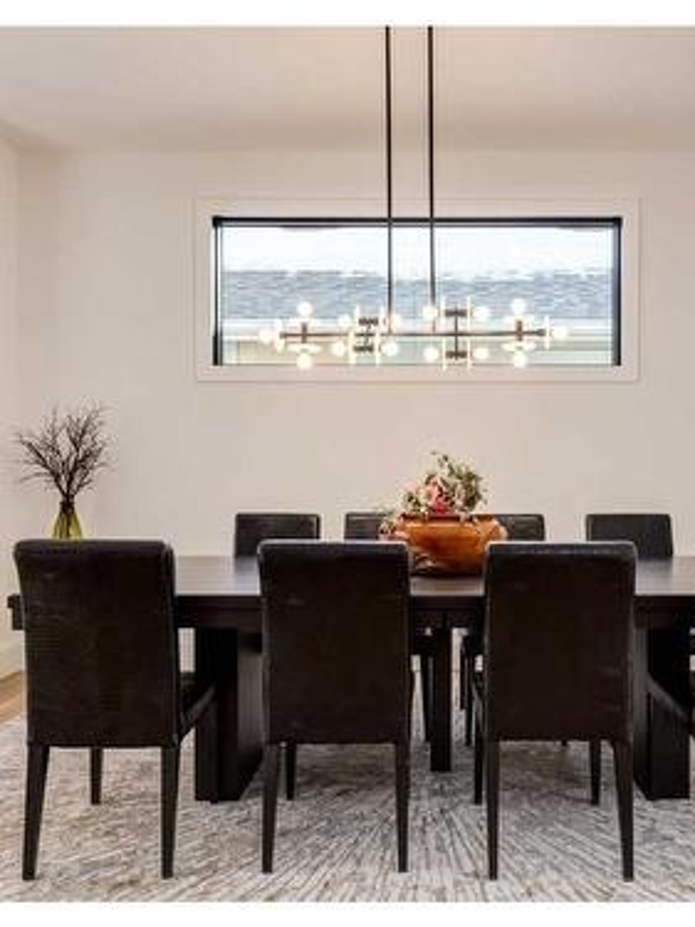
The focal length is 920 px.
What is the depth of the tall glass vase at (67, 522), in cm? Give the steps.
Endpoints: (67, 500), (67, 539)
Real size ≈ 20.5 cm
Size in pixels = 539 - 500 = 39 px
Depth = focal length * real size / size in pixels = 920 * 20.5 / 39 = 483.6 cm
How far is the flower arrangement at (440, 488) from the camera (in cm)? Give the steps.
Endpoints: (398, 501), (485, 500)
Real size ≈ 29.9 cm
Size in pixels = sqrt((485 - 398)^2 + (501 - 500)^2) = 87 px
Depth = focal length * real size / size in pixels = 920 * 29.9 / 87 = 316.2 cm
